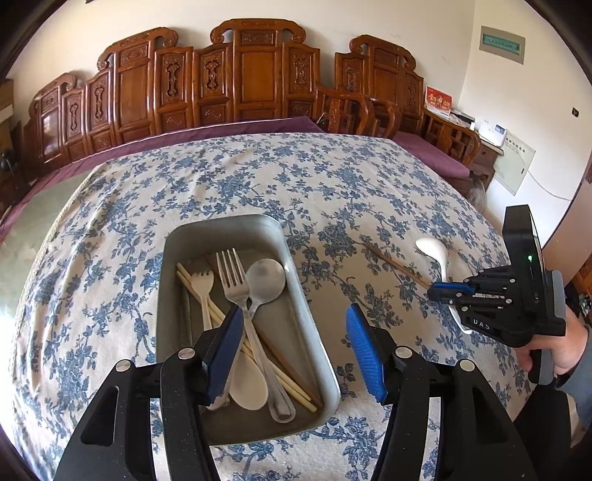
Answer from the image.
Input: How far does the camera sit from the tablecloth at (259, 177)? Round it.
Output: 41 cm
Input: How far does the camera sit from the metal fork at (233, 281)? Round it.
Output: 23 cm
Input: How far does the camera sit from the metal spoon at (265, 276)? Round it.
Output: 24 cm
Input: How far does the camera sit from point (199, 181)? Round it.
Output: 38 cm
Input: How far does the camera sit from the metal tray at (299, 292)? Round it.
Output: 19 cm
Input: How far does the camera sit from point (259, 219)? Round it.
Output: 24 cm
